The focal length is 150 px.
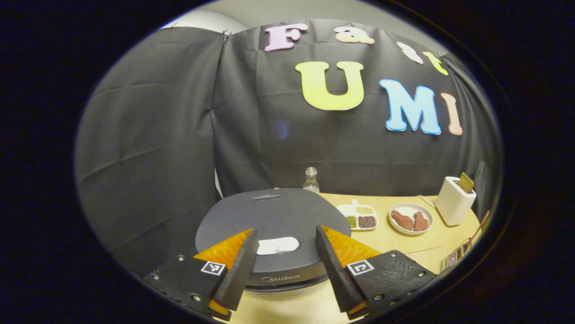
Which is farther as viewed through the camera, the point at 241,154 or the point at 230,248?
the point at 241,154

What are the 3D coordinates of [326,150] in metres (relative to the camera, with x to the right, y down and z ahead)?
(0.191, -0.075, 0.673)

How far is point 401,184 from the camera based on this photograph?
1.940 feet

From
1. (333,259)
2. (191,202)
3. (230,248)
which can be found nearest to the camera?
(333,259)

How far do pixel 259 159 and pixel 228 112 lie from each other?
37.5cm

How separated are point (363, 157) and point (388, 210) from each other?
313 mm

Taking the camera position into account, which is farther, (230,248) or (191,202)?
(191,202)

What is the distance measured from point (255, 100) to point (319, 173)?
564mm

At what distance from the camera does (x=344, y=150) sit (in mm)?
649

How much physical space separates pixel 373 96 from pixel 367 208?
590 mm

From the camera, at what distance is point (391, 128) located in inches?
21.39

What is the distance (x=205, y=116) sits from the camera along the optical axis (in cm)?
73.0

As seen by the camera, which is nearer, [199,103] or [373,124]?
[373,124]

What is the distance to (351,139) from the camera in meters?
0.625

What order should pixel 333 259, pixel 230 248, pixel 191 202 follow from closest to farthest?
pixel 333 259 → pixel 230 248 → pixel 191 202

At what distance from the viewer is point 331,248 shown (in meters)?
0.102

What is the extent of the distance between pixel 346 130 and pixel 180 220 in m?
1.036

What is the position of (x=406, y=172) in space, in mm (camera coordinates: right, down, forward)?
(630, 53, 566)

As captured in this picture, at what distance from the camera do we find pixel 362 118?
1.900ft

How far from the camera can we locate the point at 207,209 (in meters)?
0.759

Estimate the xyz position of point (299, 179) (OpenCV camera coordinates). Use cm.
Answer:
(6.7, 9.5, 76.5)

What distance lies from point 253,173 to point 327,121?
51.8 centimetres

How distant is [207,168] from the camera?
0.768m
